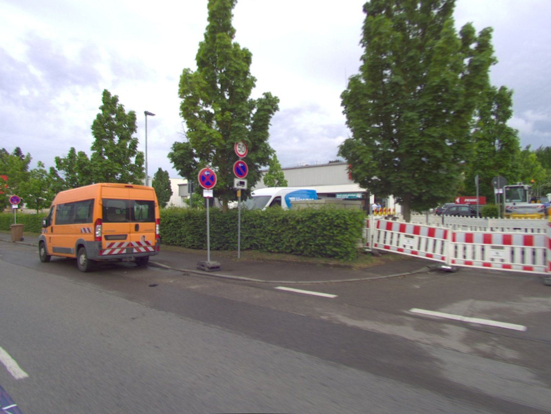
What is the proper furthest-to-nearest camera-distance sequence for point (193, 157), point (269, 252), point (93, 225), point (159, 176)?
point (159, 176), point (193, 157), point (269, 252), point (93, 225)

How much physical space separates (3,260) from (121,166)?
8.43m

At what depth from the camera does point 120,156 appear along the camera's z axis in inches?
735

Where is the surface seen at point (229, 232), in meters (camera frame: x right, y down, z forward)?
(-1.75, 0.91, 12.83)

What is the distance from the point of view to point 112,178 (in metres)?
18.7

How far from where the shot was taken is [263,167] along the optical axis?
43.6ft

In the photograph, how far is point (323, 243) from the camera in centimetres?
1025

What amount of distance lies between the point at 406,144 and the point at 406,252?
3.82 meters

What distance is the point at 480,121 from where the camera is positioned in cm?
1012

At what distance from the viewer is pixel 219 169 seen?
12.9m

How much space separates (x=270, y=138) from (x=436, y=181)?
19.1 feet

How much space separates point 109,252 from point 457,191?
34.3 feet

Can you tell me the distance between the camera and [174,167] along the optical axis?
519 inches

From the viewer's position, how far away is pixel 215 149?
39.2 ft

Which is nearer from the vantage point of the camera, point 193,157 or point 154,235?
point 154,235

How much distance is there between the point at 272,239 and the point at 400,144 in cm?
527

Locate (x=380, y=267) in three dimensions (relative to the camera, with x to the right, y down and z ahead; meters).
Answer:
(2.97, 1.68, 10.00)

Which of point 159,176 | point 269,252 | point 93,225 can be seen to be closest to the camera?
point 93,225

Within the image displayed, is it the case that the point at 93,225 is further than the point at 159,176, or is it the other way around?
the point at 159,176

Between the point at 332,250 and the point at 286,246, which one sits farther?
the point at 286,246

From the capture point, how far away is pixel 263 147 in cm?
1259

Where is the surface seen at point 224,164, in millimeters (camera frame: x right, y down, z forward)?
(-2015, -1618, 13315)

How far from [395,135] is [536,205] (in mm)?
11845
